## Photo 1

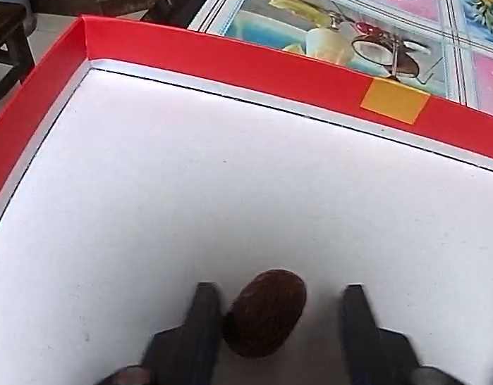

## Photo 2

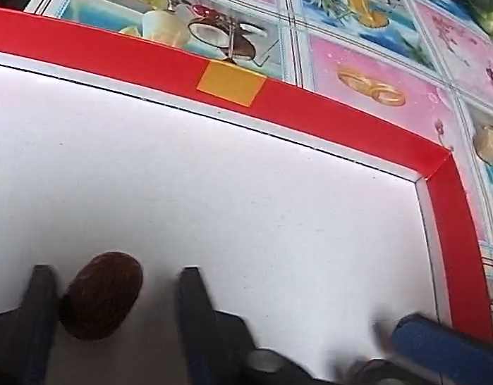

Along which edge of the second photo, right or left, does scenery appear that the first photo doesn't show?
right
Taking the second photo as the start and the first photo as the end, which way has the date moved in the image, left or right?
right
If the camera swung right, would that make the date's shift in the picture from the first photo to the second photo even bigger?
yes
